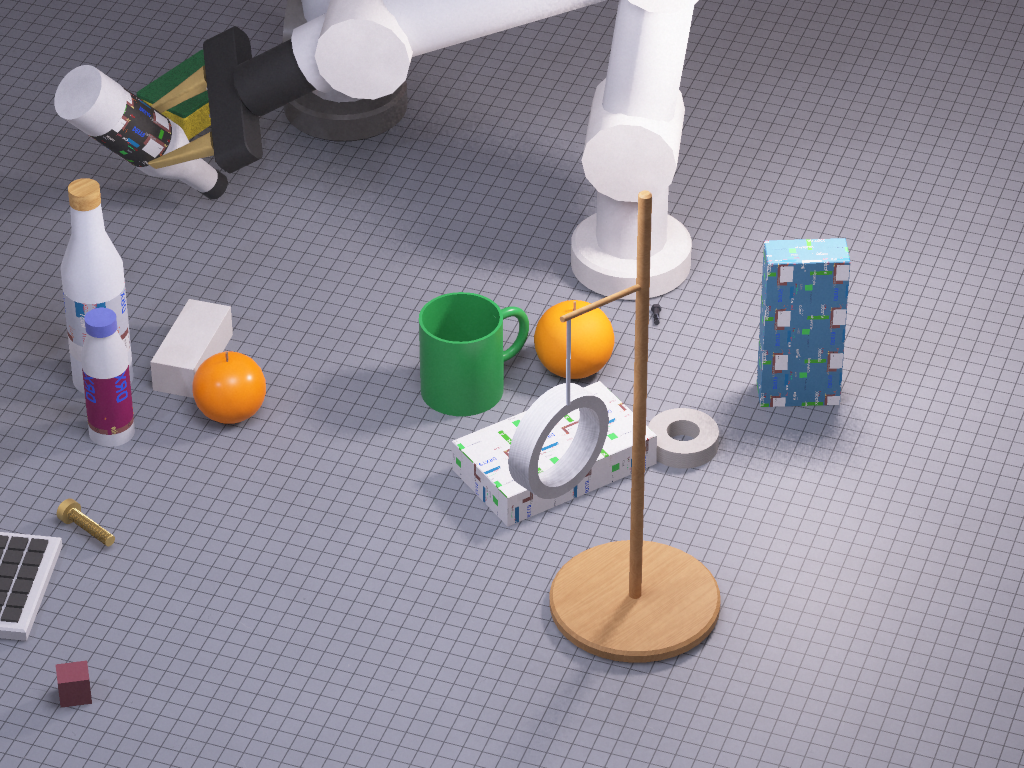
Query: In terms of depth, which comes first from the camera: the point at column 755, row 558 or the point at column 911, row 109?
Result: The point at column 755, row 558.
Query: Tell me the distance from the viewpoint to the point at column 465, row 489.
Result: 3.22 m.
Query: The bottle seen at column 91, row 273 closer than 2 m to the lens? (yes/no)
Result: No.
